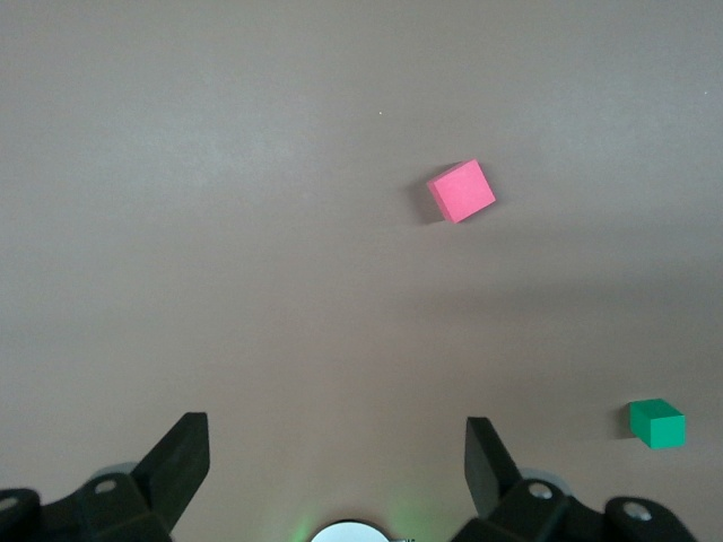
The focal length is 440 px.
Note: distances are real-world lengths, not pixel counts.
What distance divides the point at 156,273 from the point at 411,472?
0.497 meters

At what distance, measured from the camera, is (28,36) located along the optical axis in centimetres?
56.4

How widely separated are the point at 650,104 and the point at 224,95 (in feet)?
1.877

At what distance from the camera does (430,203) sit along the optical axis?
61.1 cm

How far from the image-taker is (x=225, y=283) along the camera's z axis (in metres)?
0.634

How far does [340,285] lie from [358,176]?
0.155 m

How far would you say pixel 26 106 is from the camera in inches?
22.92

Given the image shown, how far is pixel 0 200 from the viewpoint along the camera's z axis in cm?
60.8

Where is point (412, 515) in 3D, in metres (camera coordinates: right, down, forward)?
(0.079, 0.394, 0.714)

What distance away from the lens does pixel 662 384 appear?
2.195 feet

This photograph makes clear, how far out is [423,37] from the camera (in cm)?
56.6

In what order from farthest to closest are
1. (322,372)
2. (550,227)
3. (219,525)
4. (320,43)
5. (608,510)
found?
(219,525), (322,372), (550,227), (320,43), (608,510)

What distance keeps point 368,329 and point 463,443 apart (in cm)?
24.2

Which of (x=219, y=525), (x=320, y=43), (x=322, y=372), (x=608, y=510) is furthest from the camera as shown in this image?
(x=219, y=525)

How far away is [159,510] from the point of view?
12.2 centimetres

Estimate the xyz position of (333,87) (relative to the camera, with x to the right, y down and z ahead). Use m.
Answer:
(-0.041, -0.250, 0.578)

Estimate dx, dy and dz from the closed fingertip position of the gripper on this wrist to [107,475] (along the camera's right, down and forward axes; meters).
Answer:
(-0.054, -0.012, -0.056)

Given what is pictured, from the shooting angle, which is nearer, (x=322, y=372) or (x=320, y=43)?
(x=320, y=43)

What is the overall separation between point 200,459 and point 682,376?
75.9cm

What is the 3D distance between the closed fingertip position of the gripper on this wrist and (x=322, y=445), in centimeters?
56.5

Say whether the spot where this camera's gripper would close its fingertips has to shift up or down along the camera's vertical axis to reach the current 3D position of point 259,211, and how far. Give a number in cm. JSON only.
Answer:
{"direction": "up", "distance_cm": 15.2}

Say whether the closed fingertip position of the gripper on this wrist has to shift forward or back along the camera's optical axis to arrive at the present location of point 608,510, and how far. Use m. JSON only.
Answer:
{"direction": "back", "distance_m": 0.067}

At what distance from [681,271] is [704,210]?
9.0 cm

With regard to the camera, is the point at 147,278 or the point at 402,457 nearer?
the point at 147,278

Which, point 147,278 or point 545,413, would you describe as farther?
point 545,413

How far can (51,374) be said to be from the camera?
0.661 metres

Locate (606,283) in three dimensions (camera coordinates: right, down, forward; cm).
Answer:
(35.2, 1.2, 63.6)
